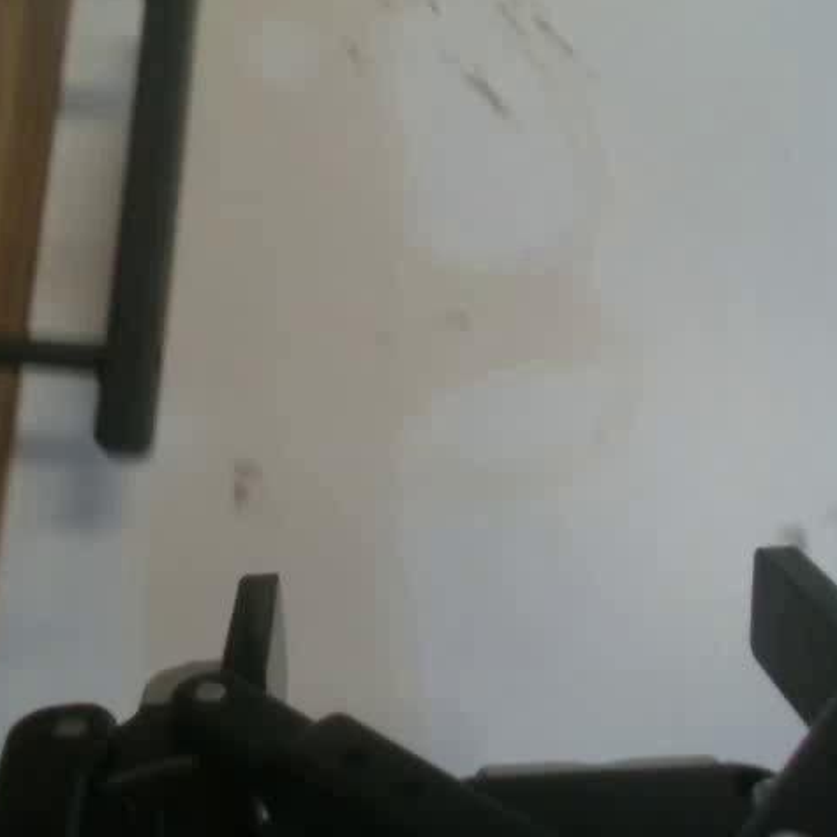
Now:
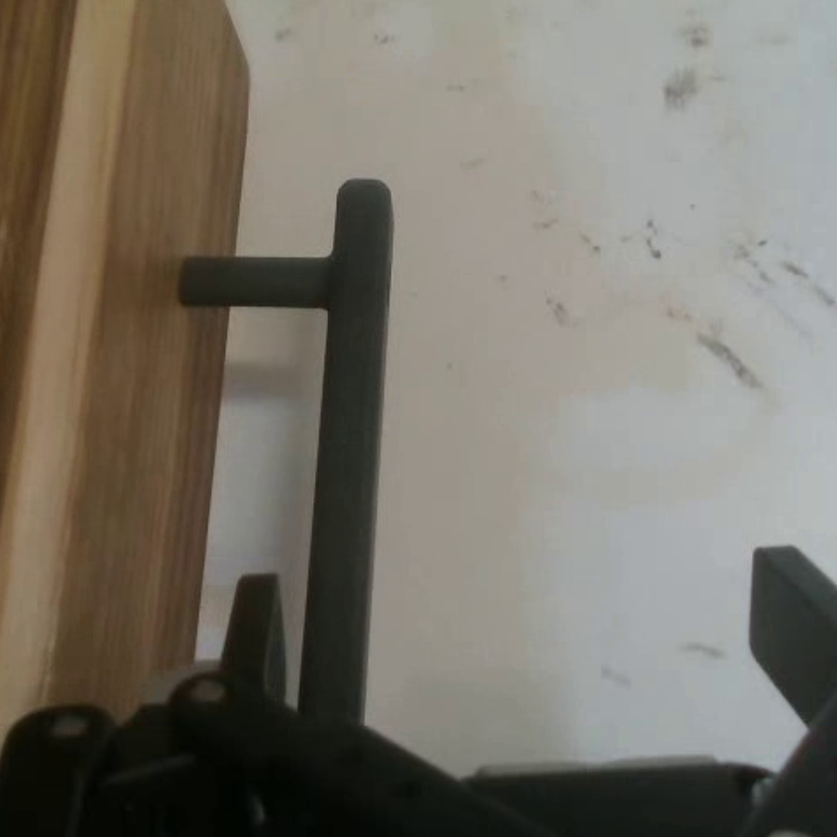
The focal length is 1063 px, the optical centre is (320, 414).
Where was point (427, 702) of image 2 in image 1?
[233, 362]
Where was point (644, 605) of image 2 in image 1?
[413, 289]
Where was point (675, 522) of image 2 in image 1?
[442, 227]
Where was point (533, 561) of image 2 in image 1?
[326, 255]
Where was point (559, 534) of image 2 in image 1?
[349, 235]
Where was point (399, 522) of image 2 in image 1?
[217, 223]
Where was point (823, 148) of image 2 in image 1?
out of view
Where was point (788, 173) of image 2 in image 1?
out of view
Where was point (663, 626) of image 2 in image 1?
[427, 305]
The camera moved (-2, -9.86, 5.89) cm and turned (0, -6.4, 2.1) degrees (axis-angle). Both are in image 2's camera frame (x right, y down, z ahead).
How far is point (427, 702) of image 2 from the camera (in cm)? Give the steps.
Match in image 1: (233, 362)
Lens distortion: small
Without the rotation = (233, 362) rotated by (0, 6.4, -2.1) degrees = (350, 363)
Disparity in y = 363 − 702 = -339 px
Pixels from centre = 363 − 414 = -51 px
Depth = (focal length × move down − pixels from centre × move ahead) ÷ disparity = (1063 × (-9.86) − (-51) × 5.89) ÷ (-339) = (-10481.18 − (-300.39)) ÷ (-339) = -10180.79 ÷ (-339) = 30.0 cm
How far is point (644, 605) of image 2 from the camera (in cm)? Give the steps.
Match in image 1: (413, 289)
Lens distortion: small
Without the rotation = (413, 289) rotated by (0, 6.4, -2.1) degrees = (530, 281)
Disparity in y = 281 − 605 = -324 px
Pixels from centre = 281 − 414 = -133 px
Depth = (focal length × move down − pixels from centre × move ahead) ÷ disparity = (1063 × (-9.86) − (-133) × 5.89) ÷ (-324) = (-10481.18 − (-783.37)) ÷ (-324) = -9697.81 ÷ (-324) = 29.9 cm
